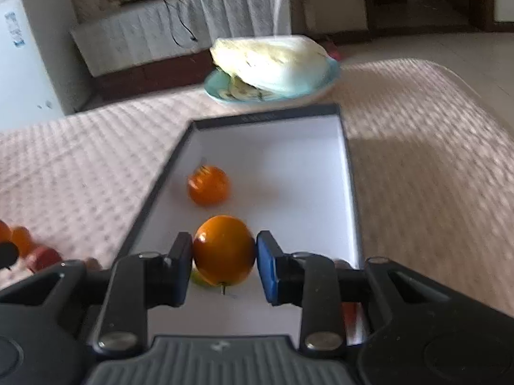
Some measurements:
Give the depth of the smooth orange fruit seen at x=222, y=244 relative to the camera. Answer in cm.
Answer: 13
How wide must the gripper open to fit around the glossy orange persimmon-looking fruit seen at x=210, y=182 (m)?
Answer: 0.04
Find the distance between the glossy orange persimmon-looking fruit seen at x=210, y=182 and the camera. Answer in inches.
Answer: 13
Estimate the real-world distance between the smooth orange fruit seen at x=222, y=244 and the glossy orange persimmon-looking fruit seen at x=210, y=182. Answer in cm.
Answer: 19
